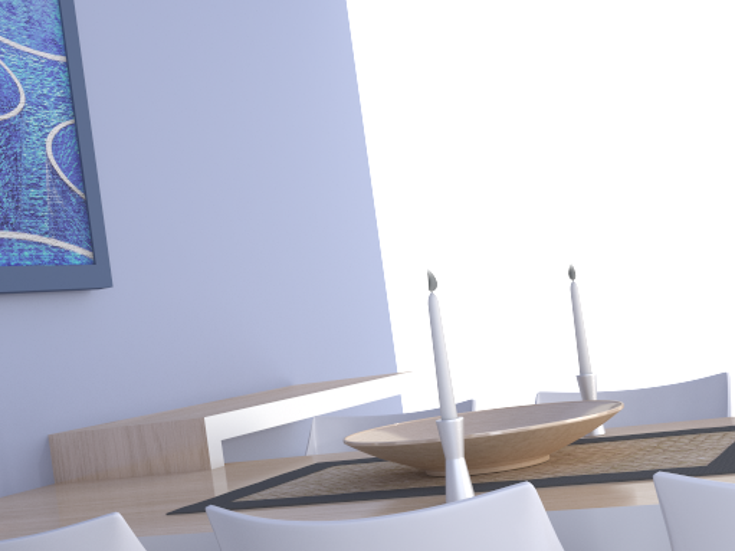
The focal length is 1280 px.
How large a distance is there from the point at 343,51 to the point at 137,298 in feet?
6.13

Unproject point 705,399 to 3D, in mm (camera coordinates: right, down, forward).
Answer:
(742, 273, 2823)

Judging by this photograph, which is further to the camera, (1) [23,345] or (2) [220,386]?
(2) [220,386]

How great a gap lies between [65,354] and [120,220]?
47 centimetres

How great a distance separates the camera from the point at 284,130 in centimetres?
452

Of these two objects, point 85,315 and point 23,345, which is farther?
point 85,315

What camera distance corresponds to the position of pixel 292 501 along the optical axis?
6.93ft

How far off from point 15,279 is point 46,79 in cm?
55

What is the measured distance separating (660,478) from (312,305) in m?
3.19

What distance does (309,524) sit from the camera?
1490 mm

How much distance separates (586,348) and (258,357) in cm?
175

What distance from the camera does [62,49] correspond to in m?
3.30

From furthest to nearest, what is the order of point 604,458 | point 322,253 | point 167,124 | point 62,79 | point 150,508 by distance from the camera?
point 322,253 > point 167,124 > point 62,79 > point 150,508 > point 604,458

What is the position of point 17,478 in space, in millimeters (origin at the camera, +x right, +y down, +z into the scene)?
(-835, 484, 3001)

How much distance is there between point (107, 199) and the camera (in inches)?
138

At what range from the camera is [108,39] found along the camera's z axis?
3.62 m

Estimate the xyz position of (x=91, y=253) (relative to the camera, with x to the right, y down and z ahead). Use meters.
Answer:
(-0.71, -0.06, 3.28)

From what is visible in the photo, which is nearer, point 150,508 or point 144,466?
point 150,508

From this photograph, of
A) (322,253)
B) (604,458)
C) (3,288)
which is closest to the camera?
(604,458)

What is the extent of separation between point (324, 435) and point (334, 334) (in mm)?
1452

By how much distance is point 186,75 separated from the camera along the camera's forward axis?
156 inches

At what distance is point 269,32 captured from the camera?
14.8 feet

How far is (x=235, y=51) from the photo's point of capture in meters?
4.28
